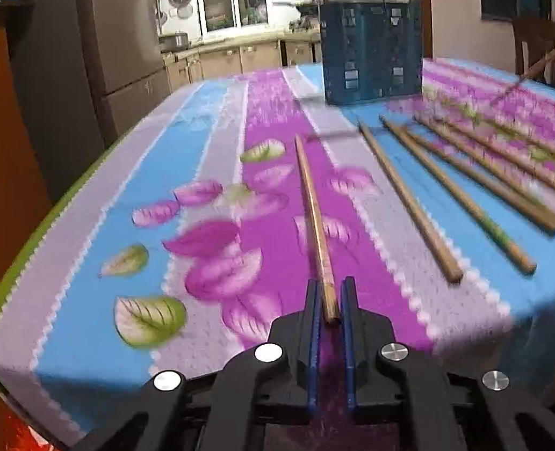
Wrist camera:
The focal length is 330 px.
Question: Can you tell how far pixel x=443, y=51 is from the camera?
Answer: I'd estimate 1.387 meters.

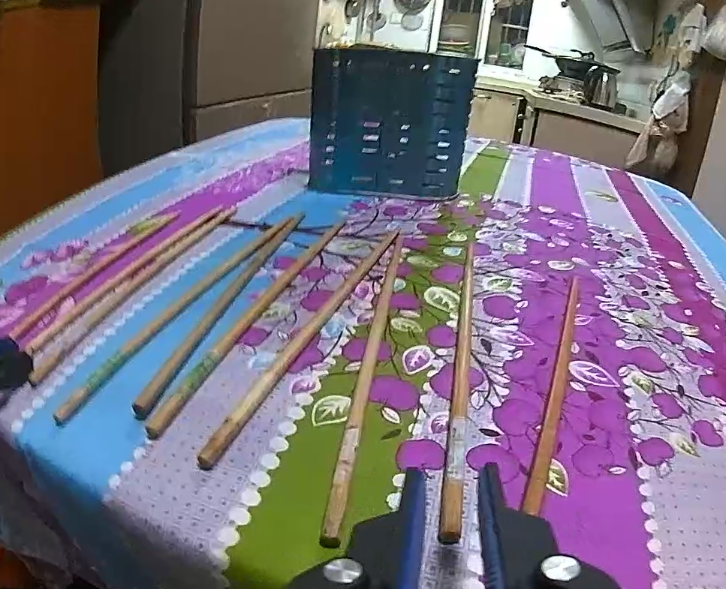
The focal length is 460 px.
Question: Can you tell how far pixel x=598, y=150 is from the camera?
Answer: I'd estimate 1.559 meters.

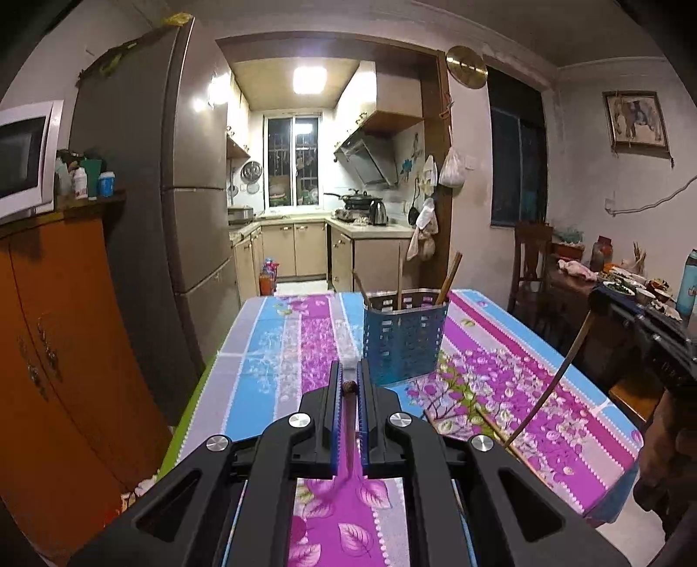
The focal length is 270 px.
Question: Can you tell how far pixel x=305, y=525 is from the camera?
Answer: I'd estimate 0.208 meters.

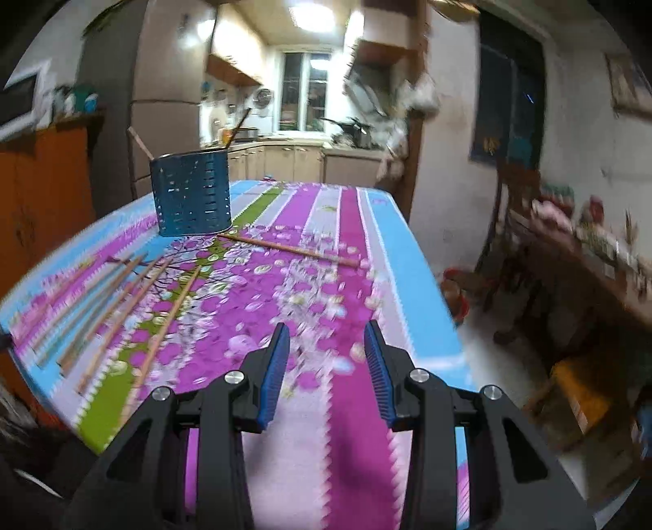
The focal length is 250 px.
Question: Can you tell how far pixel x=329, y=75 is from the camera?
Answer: I'd estimate 2.771 meters.

